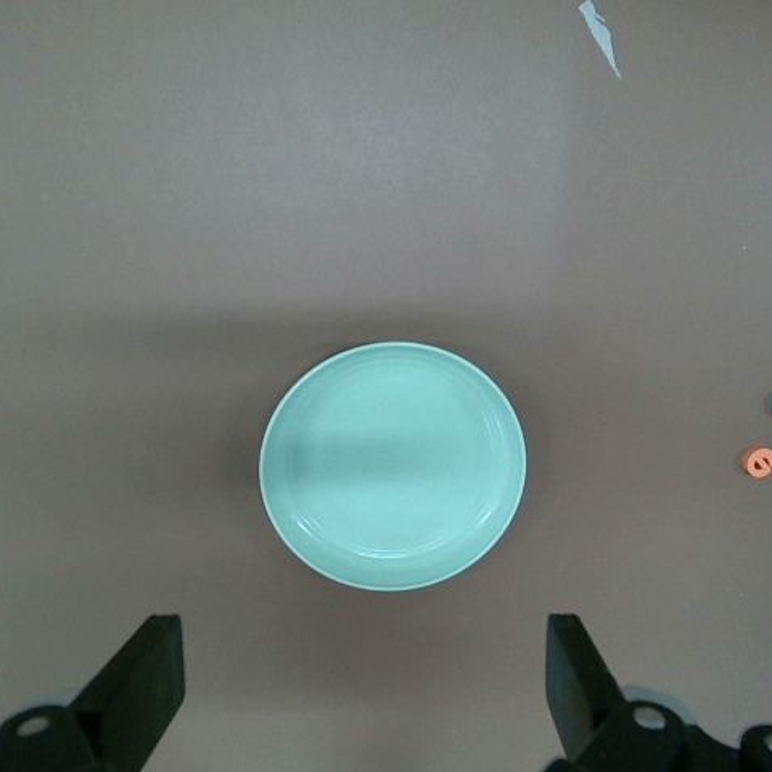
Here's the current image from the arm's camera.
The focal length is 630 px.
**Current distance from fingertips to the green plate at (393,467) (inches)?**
12 inches

